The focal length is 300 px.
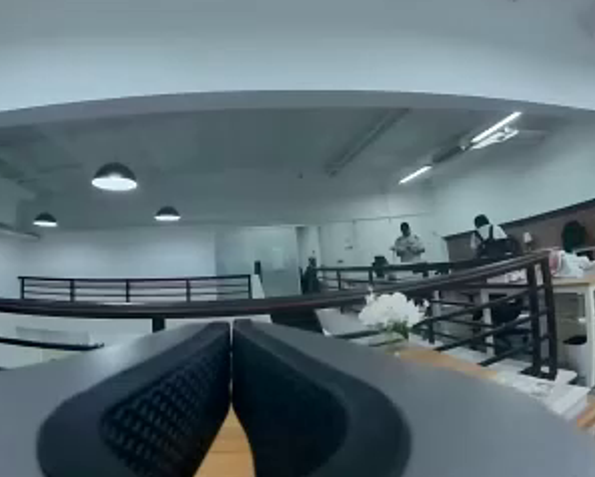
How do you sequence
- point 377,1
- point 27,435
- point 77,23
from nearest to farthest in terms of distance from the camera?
1. point 27,435
2. point 77,23
3. point 377,1

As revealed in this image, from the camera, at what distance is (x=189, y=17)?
157.4 cm

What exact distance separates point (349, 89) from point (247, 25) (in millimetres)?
799

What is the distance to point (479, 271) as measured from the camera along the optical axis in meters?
1.842

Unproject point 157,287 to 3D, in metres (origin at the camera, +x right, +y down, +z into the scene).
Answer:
(-2.953, 1.143, 6.132)

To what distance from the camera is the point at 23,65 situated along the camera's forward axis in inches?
50.24

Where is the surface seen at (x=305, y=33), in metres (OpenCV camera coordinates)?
(0.107, -1.341, 1.750)

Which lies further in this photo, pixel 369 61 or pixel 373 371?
pixel 369 61

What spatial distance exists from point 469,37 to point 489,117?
3016mm

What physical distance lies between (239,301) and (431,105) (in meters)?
1.870

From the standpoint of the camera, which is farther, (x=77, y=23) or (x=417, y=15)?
(x=417, y=15)

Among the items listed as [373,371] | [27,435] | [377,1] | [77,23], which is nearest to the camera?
[27,435]

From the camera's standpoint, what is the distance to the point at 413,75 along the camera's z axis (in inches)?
74.24

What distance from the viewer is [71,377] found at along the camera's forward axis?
0.194 ft

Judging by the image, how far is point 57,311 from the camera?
114.7cm

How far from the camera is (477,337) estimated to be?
193.8cm

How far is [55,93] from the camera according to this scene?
1.348 m

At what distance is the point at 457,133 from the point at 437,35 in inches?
143.50

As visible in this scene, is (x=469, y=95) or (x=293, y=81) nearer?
(x=293, y=81)

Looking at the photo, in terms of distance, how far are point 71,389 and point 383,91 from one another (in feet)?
6.895

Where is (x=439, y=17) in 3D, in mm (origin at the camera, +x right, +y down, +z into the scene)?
(1248, -1702, 2042)

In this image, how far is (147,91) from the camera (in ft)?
4.900

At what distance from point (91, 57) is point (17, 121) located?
2.330ft
